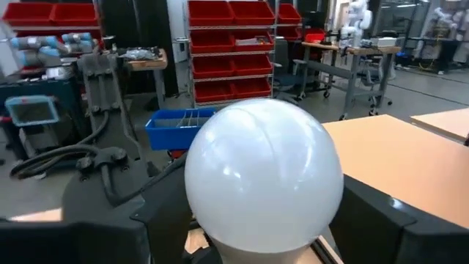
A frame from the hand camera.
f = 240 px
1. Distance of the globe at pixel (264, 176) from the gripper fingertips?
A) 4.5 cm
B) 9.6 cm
A) 4.5 cm
